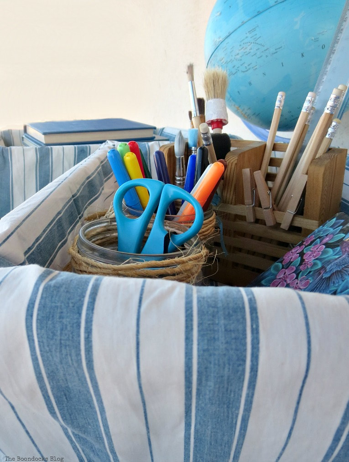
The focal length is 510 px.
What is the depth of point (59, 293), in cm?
26.1
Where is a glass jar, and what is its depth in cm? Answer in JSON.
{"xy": [106, 243], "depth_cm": 38.2}
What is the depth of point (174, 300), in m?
0.26
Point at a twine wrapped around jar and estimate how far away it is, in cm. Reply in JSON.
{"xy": [135, 262], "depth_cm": 32.7}
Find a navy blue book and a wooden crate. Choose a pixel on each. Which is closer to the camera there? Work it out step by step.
Navy blue book: pixel (88, 130), depth ≈ 71.2 cm
Wooden crate: pixel (257, 235), depth ≈ 45.5 cm
Compare the depths: 45.5 < 71.2
Answer: wooden crate
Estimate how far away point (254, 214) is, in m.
0.45
